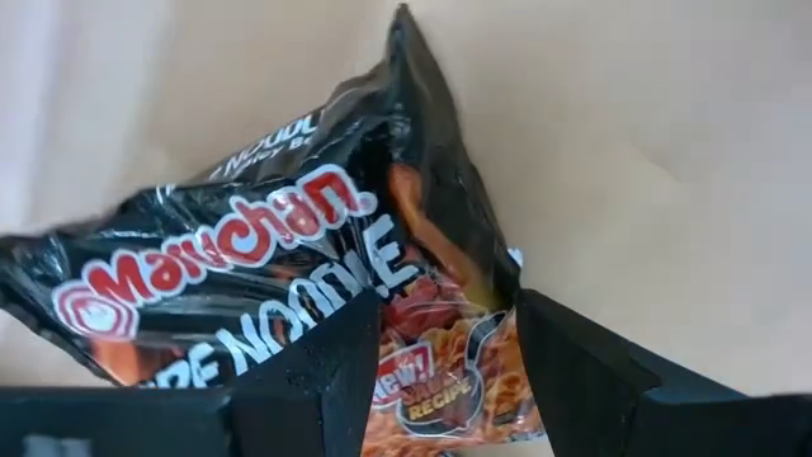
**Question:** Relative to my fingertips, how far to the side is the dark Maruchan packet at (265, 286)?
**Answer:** 4.5 cm left

